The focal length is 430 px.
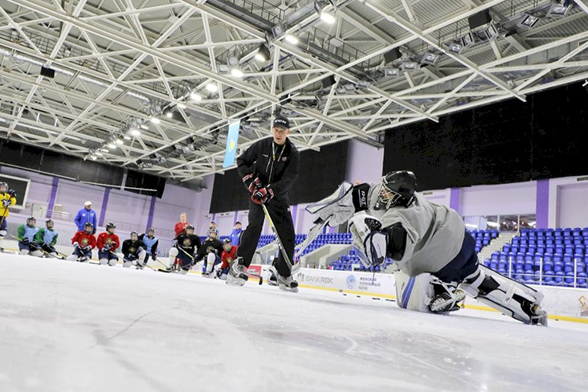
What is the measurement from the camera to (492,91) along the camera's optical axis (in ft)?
38.0

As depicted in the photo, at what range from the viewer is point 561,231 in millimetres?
10242

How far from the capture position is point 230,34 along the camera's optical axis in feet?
36.9

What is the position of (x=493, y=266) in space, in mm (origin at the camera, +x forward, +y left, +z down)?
(9821, -4607, 1622)

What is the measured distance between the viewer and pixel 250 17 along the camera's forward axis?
9.20 metres

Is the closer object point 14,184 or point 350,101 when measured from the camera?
point 350,101

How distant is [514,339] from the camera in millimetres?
1320

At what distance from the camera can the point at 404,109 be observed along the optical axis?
13.7 metres

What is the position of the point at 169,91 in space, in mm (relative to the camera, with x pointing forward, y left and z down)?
(12837, 3733, -3154)

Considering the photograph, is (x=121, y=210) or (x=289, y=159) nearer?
(x=289, y=159)

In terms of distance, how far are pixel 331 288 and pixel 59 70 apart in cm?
1037

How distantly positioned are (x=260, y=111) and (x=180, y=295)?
13429 millimetres

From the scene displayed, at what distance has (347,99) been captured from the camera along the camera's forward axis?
567 inches

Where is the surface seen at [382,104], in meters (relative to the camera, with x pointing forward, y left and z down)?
(14.32, -2.99, -3.07)

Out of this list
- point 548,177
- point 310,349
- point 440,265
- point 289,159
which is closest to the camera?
point 310,349

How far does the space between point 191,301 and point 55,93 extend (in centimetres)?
1868

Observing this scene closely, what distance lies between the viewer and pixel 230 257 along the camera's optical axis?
874 cm

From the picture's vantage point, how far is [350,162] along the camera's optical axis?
17.4m

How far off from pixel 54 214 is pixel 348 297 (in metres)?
23.3

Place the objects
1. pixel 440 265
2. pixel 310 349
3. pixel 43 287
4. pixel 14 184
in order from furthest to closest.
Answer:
pixel 14 184 > pixel 440 265 > pixel 43 287 > pixel 310 349

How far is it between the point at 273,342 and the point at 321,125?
14897mm

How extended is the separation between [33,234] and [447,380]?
12.0 meters

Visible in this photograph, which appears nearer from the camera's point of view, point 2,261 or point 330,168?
point 2,261
